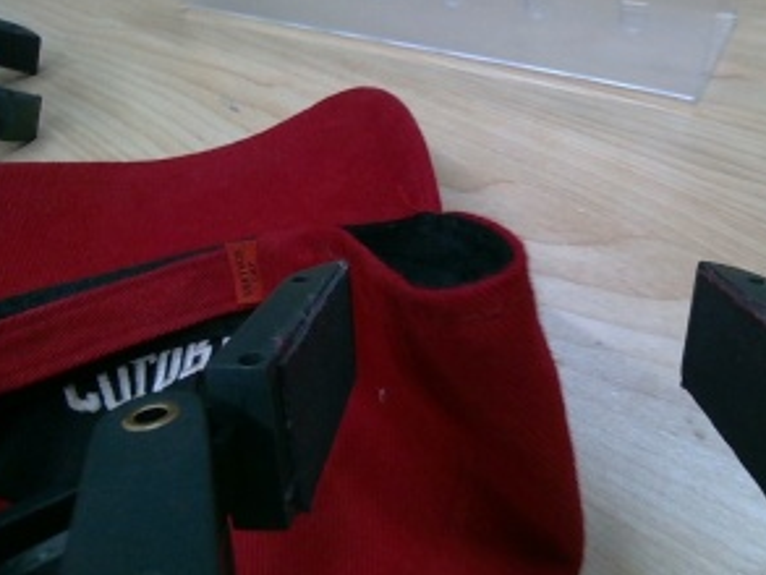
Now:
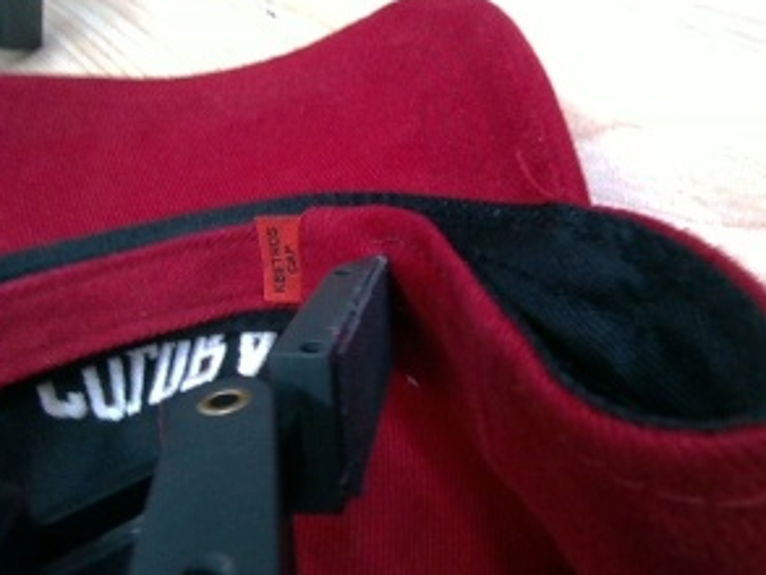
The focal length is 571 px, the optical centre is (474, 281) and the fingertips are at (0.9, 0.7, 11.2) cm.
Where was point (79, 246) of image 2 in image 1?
[97, 279]
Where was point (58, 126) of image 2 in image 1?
[71, 199]
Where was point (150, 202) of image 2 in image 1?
[147, 248]
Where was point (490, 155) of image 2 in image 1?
[389, 194]
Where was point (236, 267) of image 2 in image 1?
[216, 281]
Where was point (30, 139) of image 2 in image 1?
[50, 210]
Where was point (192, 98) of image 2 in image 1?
[174, 174]
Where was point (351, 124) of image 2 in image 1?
[298, 185]
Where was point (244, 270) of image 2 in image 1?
[222, 283]
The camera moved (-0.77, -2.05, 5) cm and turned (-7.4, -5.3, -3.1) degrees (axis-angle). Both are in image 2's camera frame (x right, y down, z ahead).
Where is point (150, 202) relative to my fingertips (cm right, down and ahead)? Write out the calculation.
In image 1: (147, 248)
Lens distortion: small
Without the rotation = (147, 248) rotated by (7.4, 5.3, 3.1) degrees = (213, 160)
Disparity in x = 213 − 150 = 63 px
Pixels from centre = 213 − 474 = -261 px
Depth = (focal length × move right − pixels from centre × move ahead) / disparity = (571 × (-0.77) − (-261) × 5) / 63 = (-439.67 − (-1305)) / 63 = 865.33 / 63 = 13.7 cm
Right of the camera = (x − centre x) × depth / focal length = (150 − 474) × 13.7 / 571 = -7.8 cm
Down from the camera = (y − centre y) × depth / focal length = (202 − 281) × 13.7 / 571 = -1.9 cm
From the fingertips = (right, down, depth) − fingertips = (-7.8, -1.9, 13.7) − (0.9, 0.7, 11.2) = (-8.7, -2.6, 2.5) cm
If I closed now, would that point be between the fingertips? no
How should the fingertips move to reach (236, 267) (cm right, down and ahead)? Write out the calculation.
In image 1: (216, 281)
Lens distortion: small
Without the rotation = (216, 281) rotated by (7.4, 5.3, 3.1) degrees = (277, 196)
Disparity in y = 196 − 267 = -71 px
Pixels from centre = 196 − 281 = -85 px
Depth = (focal length × move down − pixels from centre × move ahead) / disparity = (571 × (-2.05) − (-85) × 5) / (-71) = (-1170.55 − (-425)) / (-71) = -745.55 / (-71) = 10.5 cm
Right of the camera = (x − centre x) × depth / focal length = (236 − 474) × 10.5 / 571 = -4.4 cm
Down from the camera = (y − centre y) × depth / focal length = (267 − 281) × 10.5 / 571 = -0.3 cm
From the fingertips = (right, down, depth) − fingertips = (-4.4, -0.3, 10.5) − (0.9, 0.7, 11.2) = (-5.3, -1.0, -0.7) cm
If I closed now, would that point be between the fingertips? no
